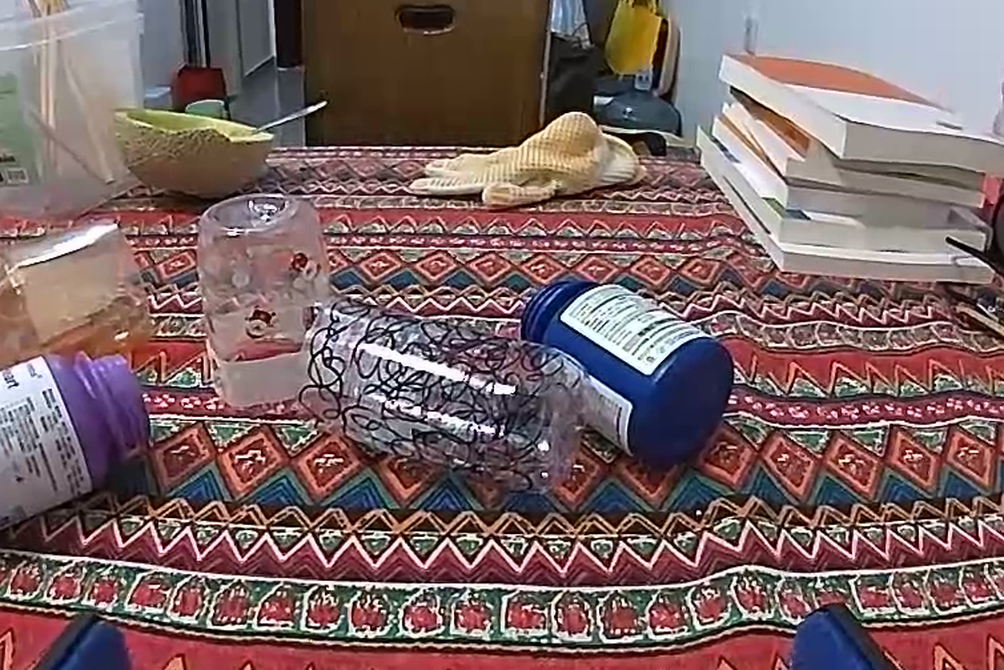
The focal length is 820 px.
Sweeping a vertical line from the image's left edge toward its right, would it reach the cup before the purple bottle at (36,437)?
No
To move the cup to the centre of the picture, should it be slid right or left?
Right
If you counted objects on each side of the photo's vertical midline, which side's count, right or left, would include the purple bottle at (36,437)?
Left
